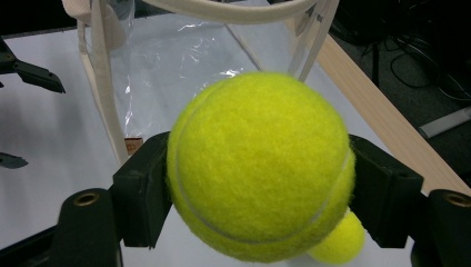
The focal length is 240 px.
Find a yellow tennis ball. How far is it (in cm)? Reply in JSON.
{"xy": [261, 167], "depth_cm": 6.5}
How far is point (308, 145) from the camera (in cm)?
6.8
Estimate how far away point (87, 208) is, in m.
0.06
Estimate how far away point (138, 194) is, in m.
0.07
